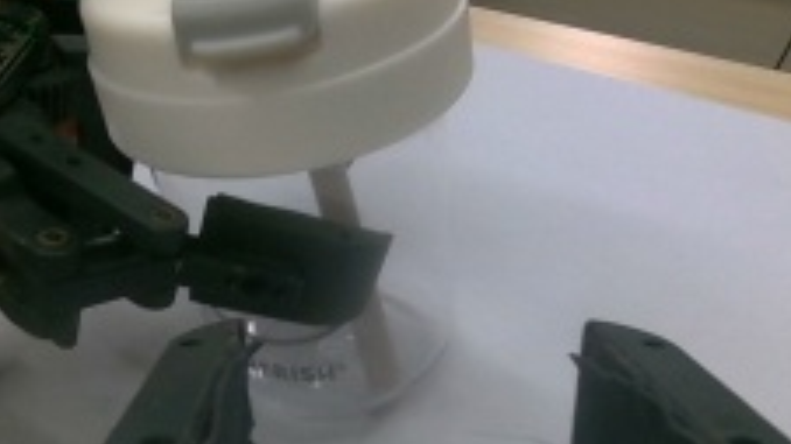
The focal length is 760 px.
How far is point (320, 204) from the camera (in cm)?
15.1
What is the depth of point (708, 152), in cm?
30.4
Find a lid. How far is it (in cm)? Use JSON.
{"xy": [306, 19], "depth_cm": 12.7}
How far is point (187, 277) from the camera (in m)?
0.14
